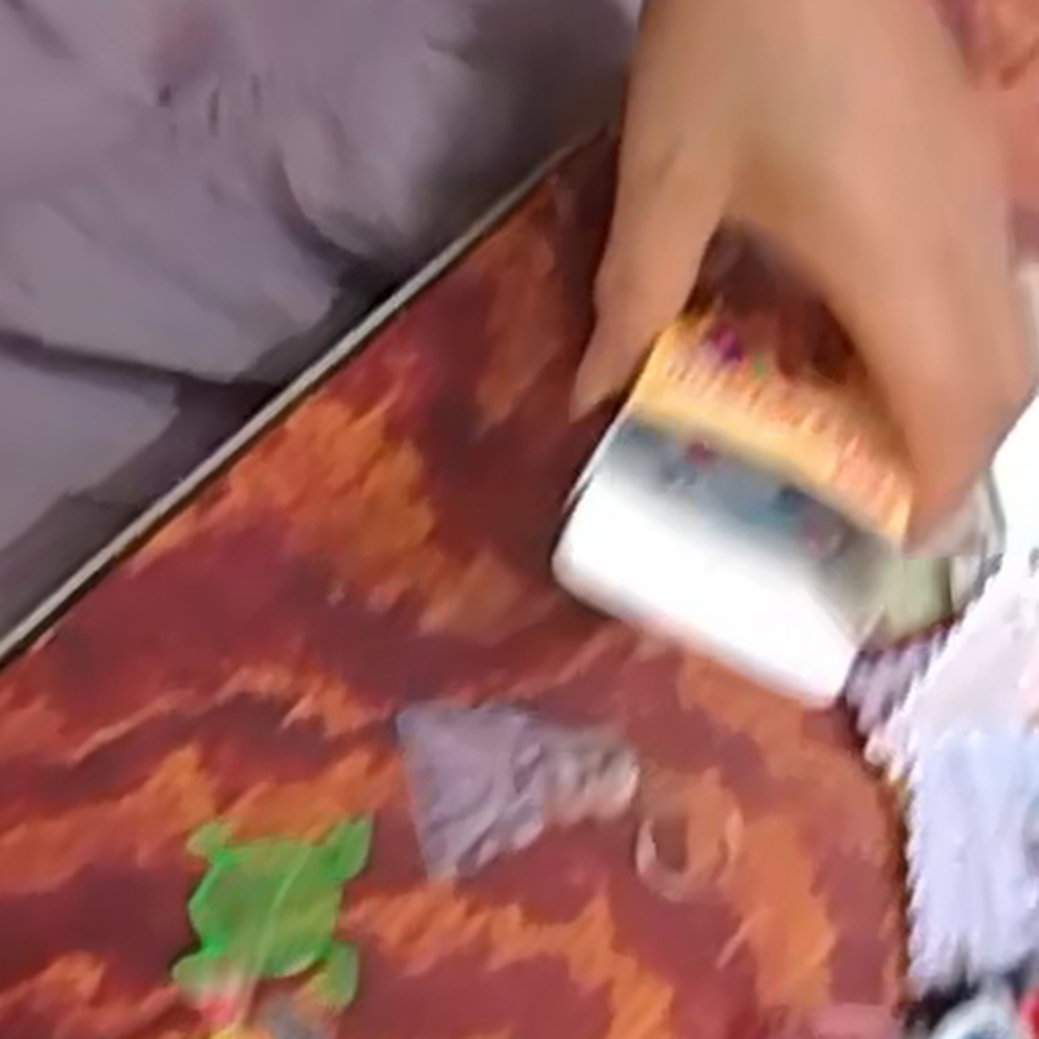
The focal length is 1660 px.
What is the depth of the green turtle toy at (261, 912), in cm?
41.2
